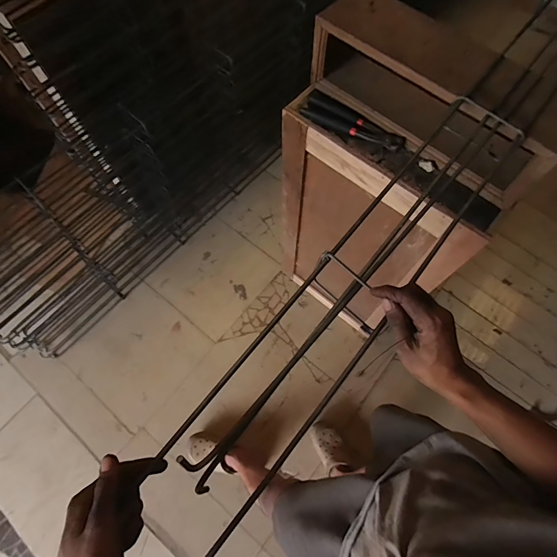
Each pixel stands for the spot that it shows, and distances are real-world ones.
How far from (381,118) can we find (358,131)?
54mm

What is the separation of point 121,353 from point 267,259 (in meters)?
0.745

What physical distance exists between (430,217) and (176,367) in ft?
3.747

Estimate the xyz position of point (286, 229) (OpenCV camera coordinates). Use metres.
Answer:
(0.027, -0.166, 1.208)

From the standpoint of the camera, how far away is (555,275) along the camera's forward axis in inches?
65.69

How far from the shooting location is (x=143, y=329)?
151.8cm

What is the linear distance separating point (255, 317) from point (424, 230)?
895 millimetres

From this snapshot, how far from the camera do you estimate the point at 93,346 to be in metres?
1.504

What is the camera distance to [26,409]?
4.631 ft

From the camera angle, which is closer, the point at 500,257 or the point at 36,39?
the point at 36,39

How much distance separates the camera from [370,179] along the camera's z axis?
0.733 metres

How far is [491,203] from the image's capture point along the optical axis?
667 millimetres

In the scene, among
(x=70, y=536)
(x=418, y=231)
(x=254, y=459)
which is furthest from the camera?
(x=254, y=459)

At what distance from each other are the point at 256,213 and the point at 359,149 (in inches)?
41.23

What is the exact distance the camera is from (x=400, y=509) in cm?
44.0

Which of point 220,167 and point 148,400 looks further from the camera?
point 220,167

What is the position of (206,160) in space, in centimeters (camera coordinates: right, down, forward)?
(-33.9, -55.6, 168.0)

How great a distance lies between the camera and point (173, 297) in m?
1.559

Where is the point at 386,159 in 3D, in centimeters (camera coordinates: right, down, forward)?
(21.6, -23.8, 70.8)

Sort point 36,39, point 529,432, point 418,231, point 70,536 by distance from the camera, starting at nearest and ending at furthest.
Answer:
point 70,536
point 529,432
point 418,231
point 36,39

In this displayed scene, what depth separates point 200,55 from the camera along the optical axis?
132.1 cm

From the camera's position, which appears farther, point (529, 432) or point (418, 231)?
point (418, 231)

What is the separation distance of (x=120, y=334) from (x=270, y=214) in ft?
2.850
